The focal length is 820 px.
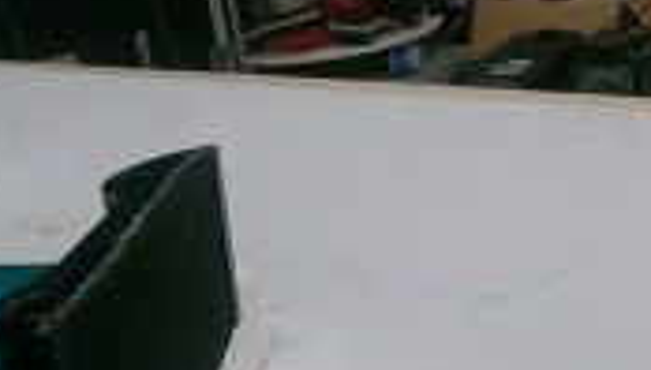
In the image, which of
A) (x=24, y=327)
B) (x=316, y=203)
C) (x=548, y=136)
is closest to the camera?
(x=24, y=327)

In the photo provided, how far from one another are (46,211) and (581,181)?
249 millimetres

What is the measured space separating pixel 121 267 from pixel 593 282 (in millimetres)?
217

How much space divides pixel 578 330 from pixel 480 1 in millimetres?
2503

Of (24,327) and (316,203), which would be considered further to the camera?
(316,203)

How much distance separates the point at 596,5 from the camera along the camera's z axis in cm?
241.5

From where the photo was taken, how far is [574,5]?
2.434 m

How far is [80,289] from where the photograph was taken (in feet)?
0.256

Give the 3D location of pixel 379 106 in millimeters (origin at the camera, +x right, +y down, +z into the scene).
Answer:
(34, -46, 487)

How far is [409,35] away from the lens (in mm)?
3143

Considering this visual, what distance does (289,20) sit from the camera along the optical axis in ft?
10.020

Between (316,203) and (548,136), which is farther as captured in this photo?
(548,136)

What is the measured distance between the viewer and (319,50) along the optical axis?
3.014m

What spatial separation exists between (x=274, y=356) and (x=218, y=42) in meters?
2.429

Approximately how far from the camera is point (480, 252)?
0.988 ft

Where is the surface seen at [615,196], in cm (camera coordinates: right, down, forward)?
(12.2, 0.4, 32.7)

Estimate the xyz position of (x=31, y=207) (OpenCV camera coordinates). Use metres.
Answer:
(-0.137, 0.012, 0.416)

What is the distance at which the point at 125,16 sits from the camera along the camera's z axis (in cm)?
229.7

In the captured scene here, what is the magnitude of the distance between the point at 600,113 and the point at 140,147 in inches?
9.97

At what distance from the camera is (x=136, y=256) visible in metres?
0.088

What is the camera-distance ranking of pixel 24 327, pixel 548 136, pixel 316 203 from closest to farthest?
1. pixel 24 327
2. pixel 316 203
3. pixel 548 136
